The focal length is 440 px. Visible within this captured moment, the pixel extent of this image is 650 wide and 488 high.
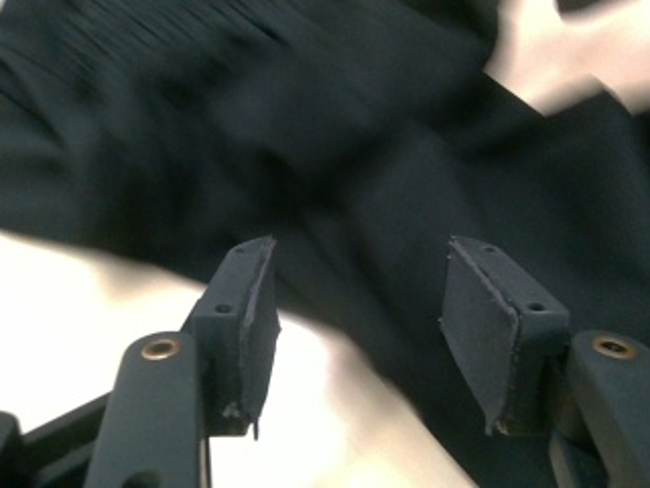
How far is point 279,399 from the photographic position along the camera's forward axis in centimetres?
16.4

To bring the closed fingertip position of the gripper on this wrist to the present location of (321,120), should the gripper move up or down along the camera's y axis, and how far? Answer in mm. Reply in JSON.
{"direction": "up", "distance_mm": 65}

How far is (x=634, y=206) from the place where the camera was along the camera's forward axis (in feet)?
0.68

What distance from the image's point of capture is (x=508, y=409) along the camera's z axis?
76 mm

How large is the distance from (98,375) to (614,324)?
0.681ft

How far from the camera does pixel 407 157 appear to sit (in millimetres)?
213

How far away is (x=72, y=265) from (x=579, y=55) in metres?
0.32

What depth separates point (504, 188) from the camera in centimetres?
22.5

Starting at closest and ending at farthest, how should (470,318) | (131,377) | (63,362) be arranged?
1. (131,377)
2. (470,318)
3. (63,362)

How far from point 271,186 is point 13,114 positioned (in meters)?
0.13

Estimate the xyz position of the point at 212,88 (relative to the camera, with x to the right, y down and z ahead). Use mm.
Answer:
(-53, -74, 208)

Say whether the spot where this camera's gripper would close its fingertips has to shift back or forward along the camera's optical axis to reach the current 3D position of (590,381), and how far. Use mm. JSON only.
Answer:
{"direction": "back", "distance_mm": 52}

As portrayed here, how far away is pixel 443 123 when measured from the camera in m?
0.23

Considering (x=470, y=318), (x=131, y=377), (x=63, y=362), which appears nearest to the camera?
(x=131, y=377)

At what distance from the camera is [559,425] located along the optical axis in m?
0.07

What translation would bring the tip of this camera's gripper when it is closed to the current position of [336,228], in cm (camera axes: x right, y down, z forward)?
(-0.3, -1.5, 8.8)

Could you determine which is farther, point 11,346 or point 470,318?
point 11,346

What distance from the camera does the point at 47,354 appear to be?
6.42 inches

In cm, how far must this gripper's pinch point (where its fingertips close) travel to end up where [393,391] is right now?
7.6

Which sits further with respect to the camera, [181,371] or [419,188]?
[419,188]

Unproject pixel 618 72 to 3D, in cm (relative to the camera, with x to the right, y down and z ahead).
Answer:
(19.0, -11.1, 28.5)

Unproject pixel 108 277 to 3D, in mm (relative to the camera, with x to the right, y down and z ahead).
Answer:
(-91, 14, 183)

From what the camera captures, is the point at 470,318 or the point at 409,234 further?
the point at 409,234

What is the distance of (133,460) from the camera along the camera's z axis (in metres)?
0.05

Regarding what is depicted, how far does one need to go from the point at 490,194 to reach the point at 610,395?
17.7 centimetres

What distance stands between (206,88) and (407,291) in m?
0.13

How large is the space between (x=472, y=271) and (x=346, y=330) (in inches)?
3.83
